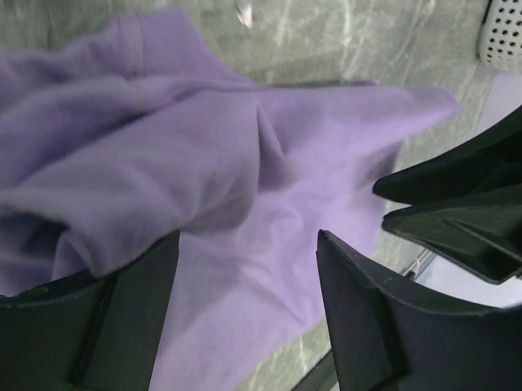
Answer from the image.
Input: fingertips—the purple cloth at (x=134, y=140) distance? I need it in centimeters. Round it. Don't use digits.
Output: seven centimetres
